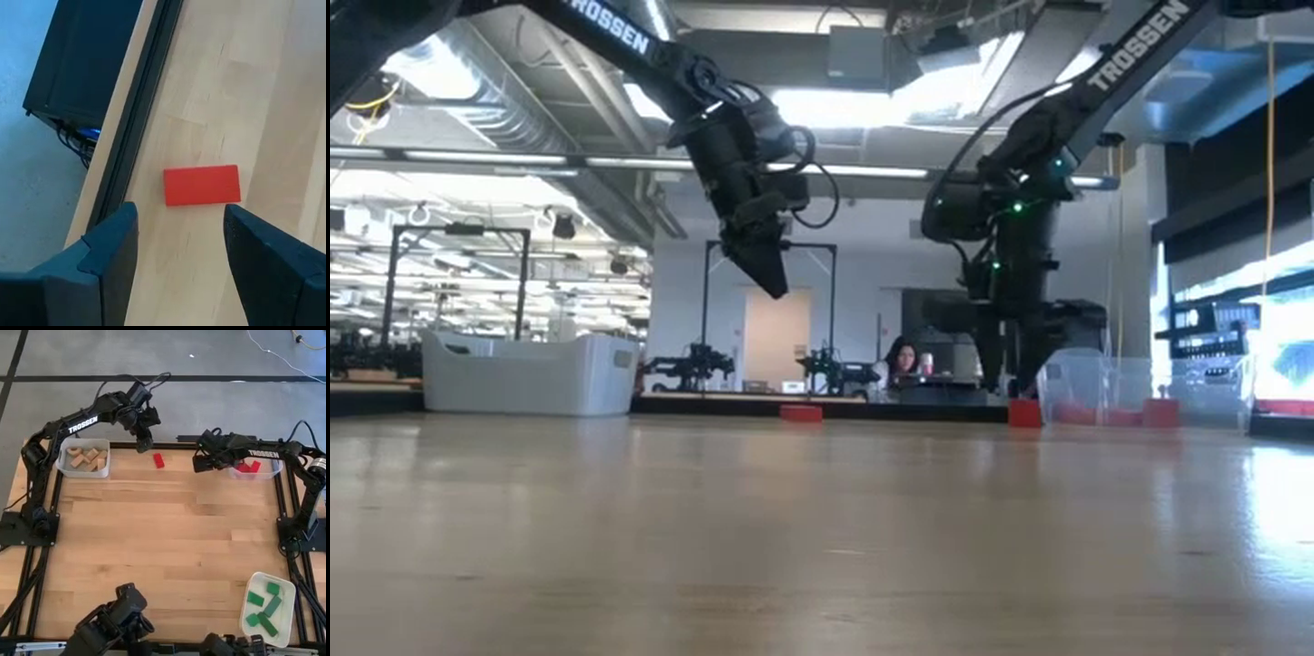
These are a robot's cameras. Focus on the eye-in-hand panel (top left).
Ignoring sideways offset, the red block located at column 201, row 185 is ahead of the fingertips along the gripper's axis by 12.2 cm.
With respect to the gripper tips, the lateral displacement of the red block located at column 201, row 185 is 2.6 cm right.
